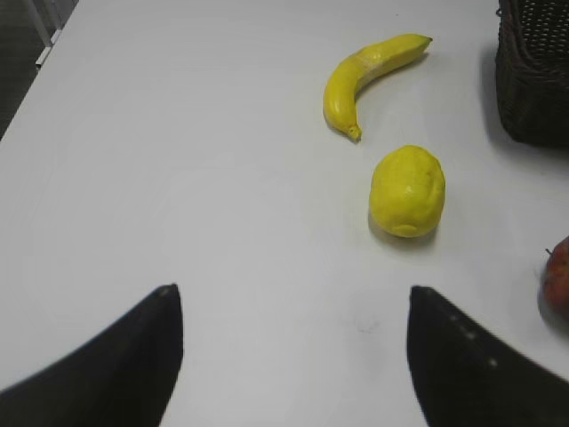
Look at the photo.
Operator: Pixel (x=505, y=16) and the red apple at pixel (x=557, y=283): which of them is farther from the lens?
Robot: Pixel (x=505, y=16).
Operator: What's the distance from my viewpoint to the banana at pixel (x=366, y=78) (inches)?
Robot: Roughly 18.8 inches.
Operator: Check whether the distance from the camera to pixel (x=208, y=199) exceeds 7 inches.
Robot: Yes.
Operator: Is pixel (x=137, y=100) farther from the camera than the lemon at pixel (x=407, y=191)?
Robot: Yes.
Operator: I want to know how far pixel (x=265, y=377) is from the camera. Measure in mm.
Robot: Roughly 311 millimetres.
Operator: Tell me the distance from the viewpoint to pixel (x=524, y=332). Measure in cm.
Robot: Roughly 31.7 centimetres.
